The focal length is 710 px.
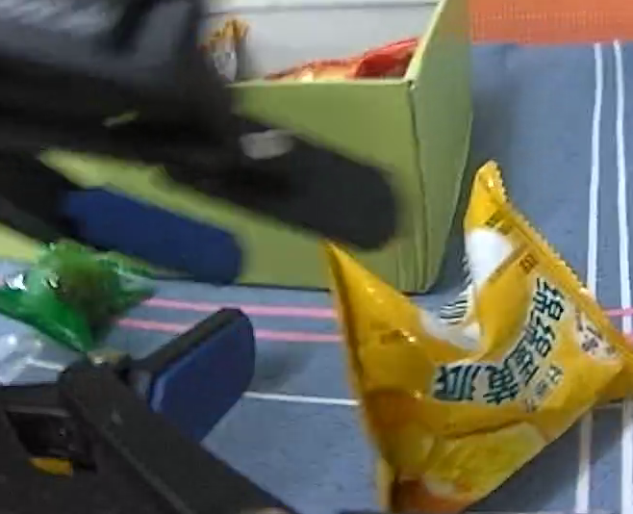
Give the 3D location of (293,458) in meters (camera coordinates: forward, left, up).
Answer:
(0.228, 0.009, -0.065)

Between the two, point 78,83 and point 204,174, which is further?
point 204,174

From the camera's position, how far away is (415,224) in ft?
0.848

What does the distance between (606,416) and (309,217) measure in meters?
0.132

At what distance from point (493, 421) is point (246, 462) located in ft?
0.290

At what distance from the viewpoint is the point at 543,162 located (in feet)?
1.122

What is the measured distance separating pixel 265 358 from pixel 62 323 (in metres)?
0.081

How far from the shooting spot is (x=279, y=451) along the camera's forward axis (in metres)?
0.231

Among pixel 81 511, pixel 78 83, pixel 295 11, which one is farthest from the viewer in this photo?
pixel 295 11

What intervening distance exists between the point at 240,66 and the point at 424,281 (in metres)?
0.204

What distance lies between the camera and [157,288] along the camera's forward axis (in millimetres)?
311

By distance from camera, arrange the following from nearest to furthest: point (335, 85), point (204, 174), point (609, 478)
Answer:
1. point (204, 174)
2. point (609, 478)
3. point (335, 85)

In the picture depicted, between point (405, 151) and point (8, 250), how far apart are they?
21.6 centimetres

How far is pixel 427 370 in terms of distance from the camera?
0.176 meters

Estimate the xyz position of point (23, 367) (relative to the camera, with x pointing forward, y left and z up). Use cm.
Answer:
(28.1, 12.4, -4.8)

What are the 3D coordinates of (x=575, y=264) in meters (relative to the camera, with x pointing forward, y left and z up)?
(0.278, -0.104, -0.004)

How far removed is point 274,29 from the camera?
397 mm

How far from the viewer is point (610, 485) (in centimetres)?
19.3

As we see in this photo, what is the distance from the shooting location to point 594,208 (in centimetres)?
30.5

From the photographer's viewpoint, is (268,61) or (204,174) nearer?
(204,174)

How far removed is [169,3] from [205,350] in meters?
0.054

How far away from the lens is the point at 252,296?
29.7 cm

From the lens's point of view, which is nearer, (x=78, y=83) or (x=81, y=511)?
(x=81, y=511)
